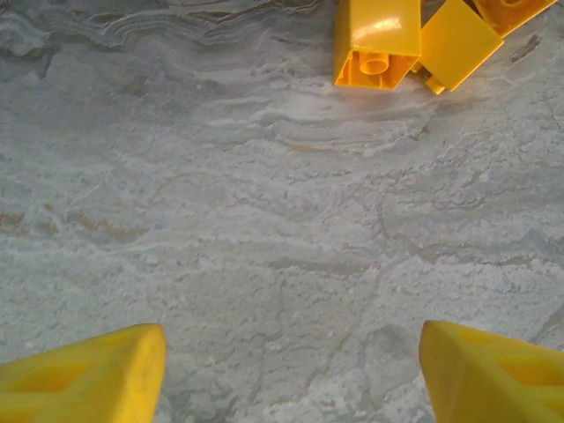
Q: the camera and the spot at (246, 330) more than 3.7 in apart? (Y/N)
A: Y
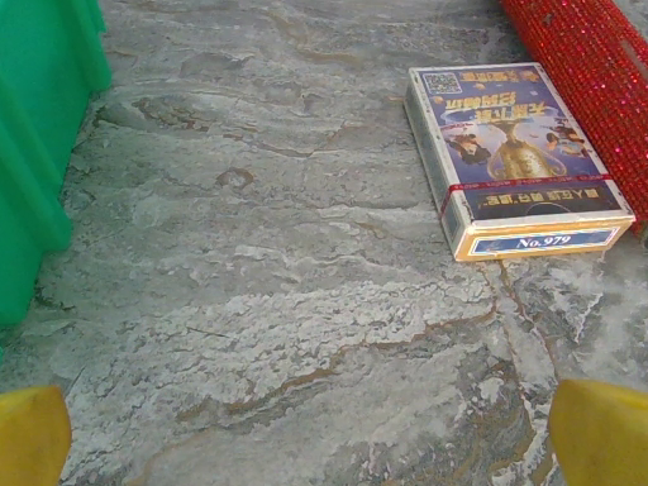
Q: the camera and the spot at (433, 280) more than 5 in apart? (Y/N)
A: Y
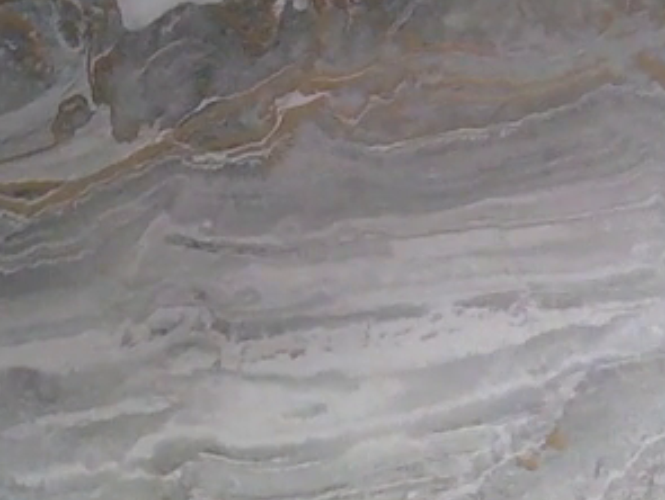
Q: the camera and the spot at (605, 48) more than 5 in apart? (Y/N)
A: Y
